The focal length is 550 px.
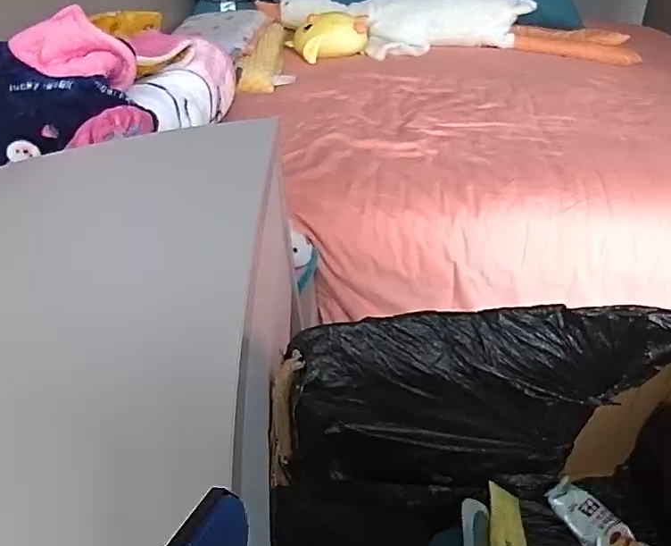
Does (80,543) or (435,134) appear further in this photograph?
(435,134)

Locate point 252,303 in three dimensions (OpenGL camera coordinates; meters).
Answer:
(-0.045, -0.015, -0.300)

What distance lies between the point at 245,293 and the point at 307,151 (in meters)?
0.761

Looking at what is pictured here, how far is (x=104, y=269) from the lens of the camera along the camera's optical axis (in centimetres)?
31.7

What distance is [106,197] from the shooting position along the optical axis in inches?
15.16

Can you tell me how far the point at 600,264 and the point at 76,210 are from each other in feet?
2.757

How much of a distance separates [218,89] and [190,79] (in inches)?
4.20

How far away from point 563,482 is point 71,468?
43.7cm

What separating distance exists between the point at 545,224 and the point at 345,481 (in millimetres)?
625

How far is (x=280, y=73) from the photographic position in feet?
4.515

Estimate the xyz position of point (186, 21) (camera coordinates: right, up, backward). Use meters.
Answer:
(-0.516, 0.806, -1.614)

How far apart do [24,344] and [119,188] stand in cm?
15.3

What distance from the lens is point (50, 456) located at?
8.55 inches

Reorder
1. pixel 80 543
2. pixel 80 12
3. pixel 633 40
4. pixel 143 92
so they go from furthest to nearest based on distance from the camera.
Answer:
pixel 633 40 > pixel 143 92 > pixel 80 12 > pixel 80 543

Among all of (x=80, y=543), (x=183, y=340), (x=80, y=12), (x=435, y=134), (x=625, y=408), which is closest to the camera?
(x=80, y=543)

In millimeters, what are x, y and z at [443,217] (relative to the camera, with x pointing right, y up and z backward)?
(171, 91, -879)

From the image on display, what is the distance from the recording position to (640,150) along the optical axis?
40.13 inches

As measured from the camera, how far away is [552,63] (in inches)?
56.41

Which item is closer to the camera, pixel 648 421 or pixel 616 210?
pixel 648 421

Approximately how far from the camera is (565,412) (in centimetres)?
41.7

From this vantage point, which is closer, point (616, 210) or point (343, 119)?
point (616, 210)

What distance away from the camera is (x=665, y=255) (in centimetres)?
88.3

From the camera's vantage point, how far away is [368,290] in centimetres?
91.4
